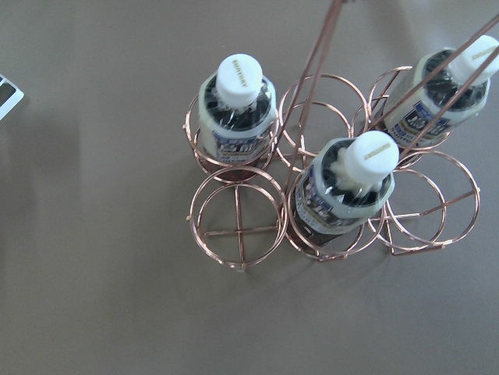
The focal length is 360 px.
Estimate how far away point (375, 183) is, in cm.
24.1
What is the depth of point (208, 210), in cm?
43.4
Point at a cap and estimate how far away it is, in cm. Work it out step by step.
Position in the image: (239, 74)
Edge pixels: (239, 54), (239, 107)
Apparent size = 107 - 54 = 53 px
Actual size ~ 3.4 cm
Depth = focal length * actual size / apparent size = 360 * 3.4 / 53 = 23.1 cm
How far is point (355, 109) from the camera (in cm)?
47.2
